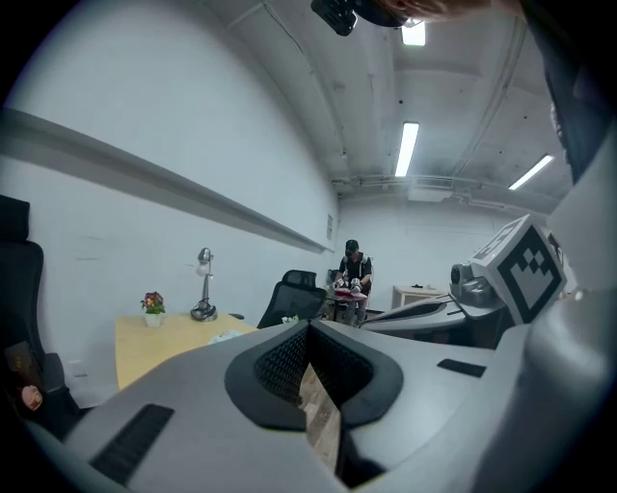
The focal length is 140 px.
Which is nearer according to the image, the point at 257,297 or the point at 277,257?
the point at 257,297

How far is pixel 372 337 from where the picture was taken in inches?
2.80

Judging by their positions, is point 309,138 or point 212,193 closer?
point 212,193

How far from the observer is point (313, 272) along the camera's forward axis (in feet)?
4.185

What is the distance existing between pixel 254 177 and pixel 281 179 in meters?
0.465

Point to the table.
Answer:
(158, 344)

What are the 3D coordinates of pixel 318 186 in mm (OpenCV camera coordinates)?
(200, -1172, 2623)

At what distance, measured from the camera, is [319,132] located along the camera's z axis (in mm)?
2055

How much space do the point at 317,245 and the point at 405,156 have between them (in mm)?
2233

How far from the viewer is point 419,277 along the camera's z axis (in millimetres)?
3069

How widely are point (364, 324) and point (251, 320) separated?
5.145 feet

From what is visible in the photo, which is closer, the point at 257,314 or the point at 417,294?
the point at 257,314

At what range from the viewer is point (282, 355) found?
70 mm

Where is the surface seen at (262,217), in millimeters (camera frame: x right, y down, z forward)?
(-449, -307, 1387)

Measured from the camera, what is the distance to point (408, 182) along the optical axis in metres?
2.939

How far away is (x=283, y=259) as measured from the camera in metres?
1.950

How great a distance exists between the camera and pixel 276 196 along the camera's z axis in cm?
149.3

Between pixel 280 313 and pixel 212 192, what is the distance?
1085 mm
